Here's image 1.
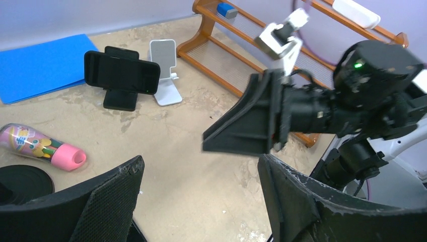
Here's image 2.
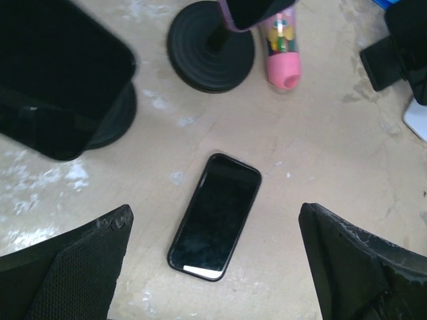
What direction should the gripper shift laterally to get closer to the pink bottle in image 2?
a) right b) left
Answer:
a)
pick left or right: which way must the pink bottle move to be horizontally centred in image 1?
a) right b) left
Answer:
a)
